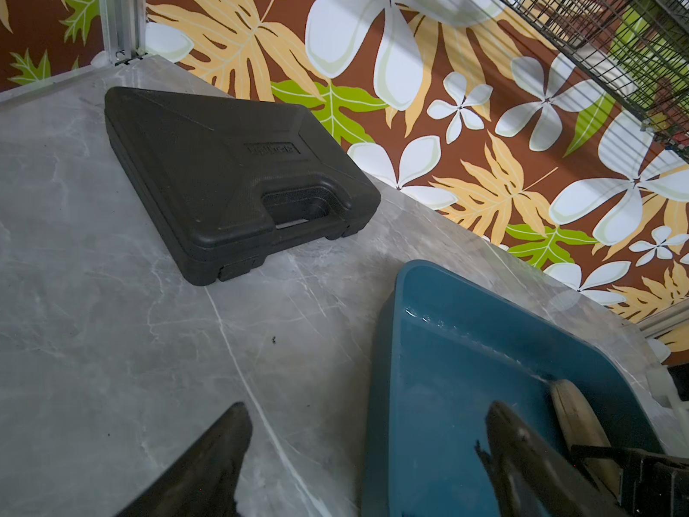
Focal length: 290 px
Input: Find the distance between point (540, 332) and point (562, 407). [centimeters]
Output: Around 8.6 cm.
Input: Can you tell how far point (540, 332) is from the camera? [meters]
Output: The depth is 0.347 m.
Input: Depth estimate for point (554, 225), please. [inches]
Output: I'd say 21.7 in.
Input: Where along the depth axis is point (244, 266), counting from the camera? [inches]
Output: Close to 10.8 in.
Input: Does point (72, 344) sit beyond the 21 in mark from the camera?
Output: No.
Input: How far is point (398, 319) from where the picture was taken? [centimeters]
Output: About 24.3 cm from the camera.
